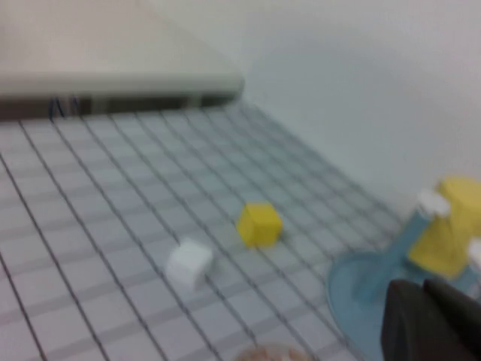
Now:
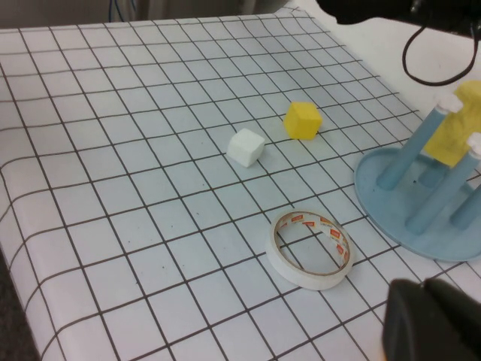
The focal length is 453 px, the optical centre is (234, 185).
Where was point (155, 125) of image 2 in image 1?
[71, 244]
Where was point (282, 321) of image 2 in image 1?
out of view
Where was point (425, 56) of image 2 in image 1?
[386, 146]
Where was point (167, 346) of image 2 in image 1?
out of view
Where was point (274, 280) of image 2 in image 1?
out of view
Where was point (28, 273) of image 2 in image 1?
out of view
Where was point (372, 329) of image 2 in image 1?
out of view
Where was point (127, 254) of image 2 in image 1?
out of view
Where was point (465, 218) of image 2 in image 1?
hidden
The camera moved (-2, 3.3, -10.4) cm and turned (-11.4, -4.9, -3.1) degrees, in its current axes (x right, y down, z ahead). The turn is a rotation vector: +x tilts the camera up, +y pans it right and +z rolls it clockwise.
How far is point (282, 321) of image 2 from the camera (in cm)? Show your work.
In image 1: out of view, so can't triangulate
Depth: about 41.2 cm
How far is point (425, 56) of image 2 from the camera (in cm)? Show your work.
In image 1: (386, 146)
Lens distortion: small
Corrected for the turn = (386, 146) rotated by (11.4, 4.9, 3.1) degrees = (442, 59)
Parallax in x = 442 - 425 = 17 px
Pixels from centre = 442 - 234 = 208 px
Depth = (focal length * move right - pixels from centre * move ahead) / parallax = (453 * (-2) - 208 * (-10.4)) / 17 = (-906 - (-2163.2)) / 17 = 1257.2 / 17 = 74.0 cm
